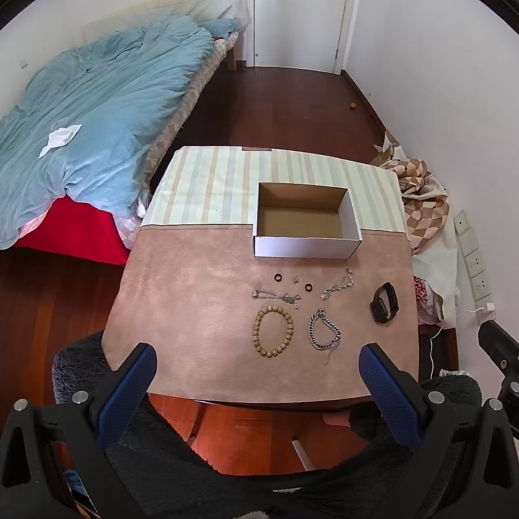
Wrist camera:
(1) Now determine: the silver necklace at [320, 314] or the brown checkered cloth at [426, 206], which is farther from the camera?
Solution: the brown checkered cloth
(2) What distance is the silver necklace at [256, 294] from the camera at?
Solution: 41.7 centimeters
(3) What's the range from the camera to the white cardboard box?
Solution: 47.9 centimeters
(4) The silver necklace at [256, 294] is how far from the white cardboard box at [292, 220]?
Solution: 16.8 centimeters
